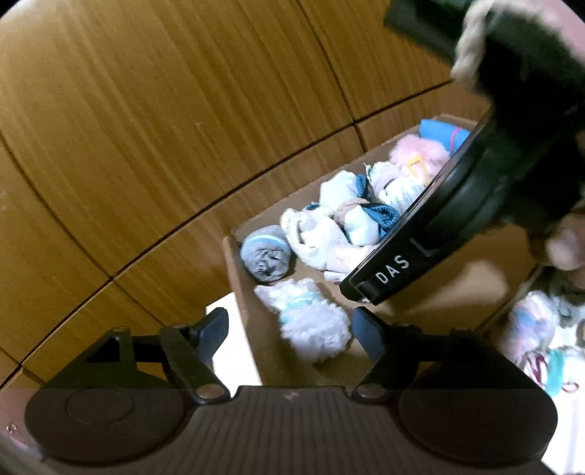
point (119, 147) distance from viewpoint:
8 in.
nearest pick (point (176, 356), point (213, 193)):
Point (176, 356).
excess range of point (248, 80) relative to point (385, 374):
6 in.
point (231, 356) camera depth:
8 in.
